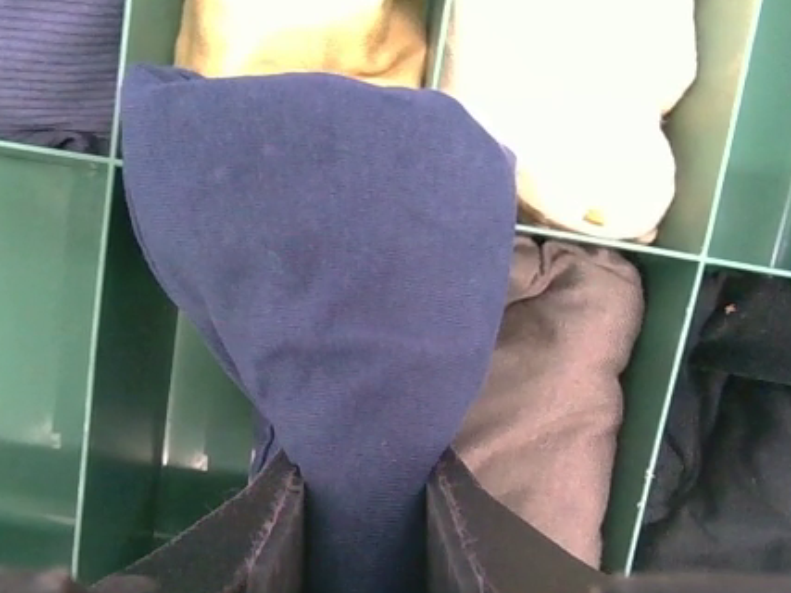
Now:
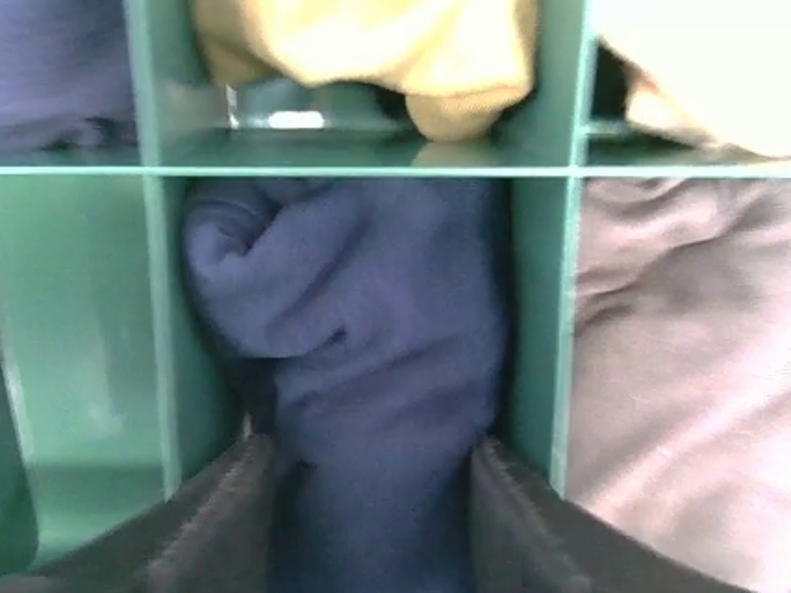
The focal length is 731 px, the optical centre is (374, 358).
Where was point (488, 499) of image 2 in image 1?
on the gripper
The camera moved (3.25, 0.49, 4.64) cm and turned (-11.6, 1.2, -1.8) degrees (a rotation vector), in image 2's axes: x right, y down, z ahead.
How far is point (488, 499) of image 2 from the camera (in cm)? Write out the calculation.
Match in image 1: it moves with the camera, so can't triangulate
Estimated depth ≈ 12.2 cm
